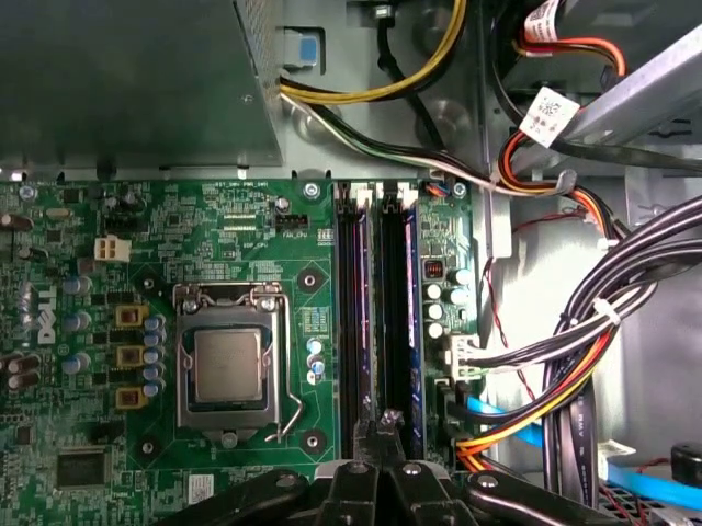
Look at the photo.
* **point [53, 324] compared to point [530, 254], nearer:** point [53, 324]
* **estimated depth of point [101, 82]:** 0.131 m
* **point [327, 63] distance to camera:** 0.227 m
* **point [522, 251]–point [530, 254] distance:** 0.005 m
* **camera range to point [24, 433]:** 0.194 m
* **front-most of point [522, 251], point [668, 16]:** point [668, 16]
